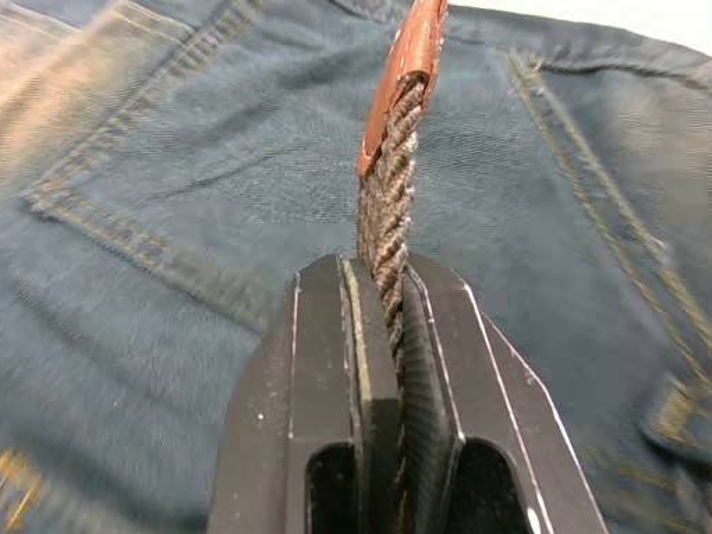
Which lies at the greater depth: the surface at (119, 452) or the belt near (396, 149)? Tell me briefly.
The surface at (119, 452) sits farther back.
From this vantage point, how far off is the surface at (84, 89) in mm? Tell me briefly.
The depth is 213 millimetres.
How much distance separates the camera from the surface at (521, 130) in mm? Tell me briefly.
Approximately 175 millimetres.
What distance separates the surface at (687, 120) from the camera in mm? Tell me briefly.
It's about 164 millimetres away.
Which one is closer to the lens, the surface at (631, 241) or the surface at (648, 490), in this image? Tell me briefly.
Going with the surface at (648, 490).
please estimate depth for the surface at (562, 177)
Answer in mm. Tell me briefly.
It's about 162 millimetres away.
